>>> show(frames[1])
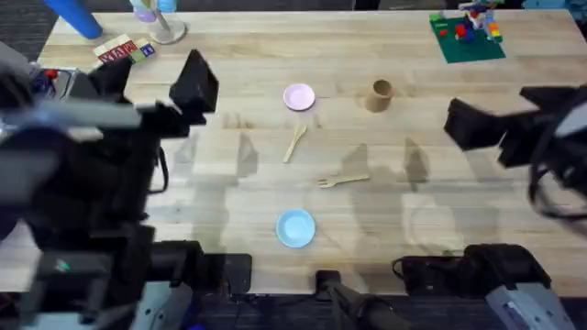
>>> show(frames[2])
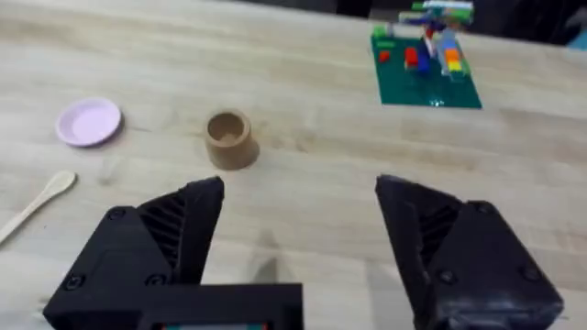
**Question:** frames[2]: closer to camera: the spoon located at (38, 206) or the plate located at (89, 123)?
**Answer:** the spoon

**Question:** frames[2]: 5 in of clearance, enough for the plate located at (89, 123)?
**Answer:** yes

